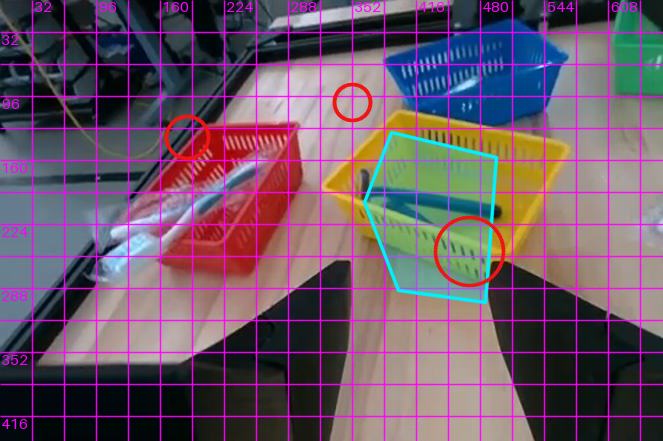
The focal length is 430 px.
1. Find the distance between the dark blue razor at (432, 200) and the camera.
approximately 0.34 metres
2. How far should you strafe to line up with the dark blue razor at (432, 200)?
right 0.03 metres
